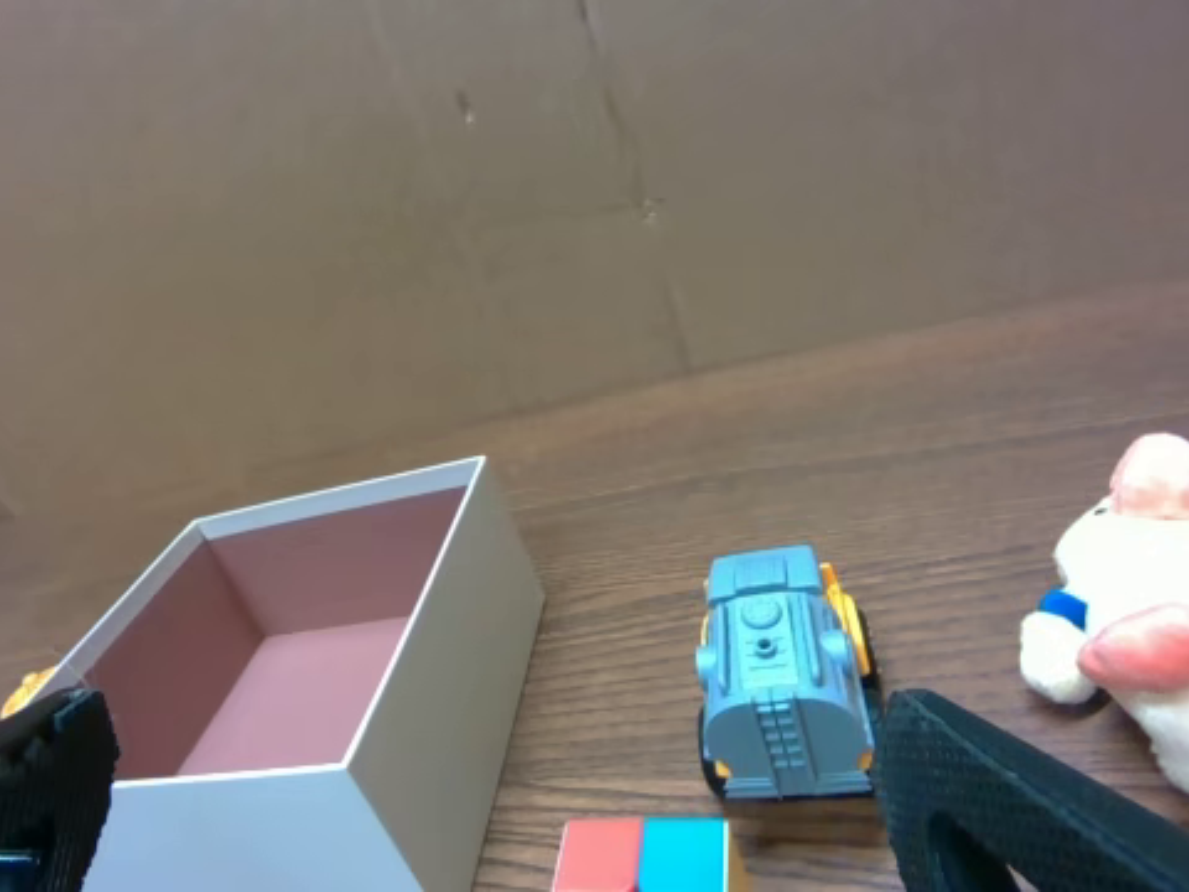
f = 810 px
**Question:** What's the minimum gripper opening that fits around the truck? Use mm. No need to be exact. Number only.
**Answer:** 48

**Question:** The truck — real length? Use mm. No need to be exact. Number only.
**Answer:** 83

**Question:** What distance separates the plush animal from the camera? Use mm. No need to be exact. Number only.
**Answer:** 221

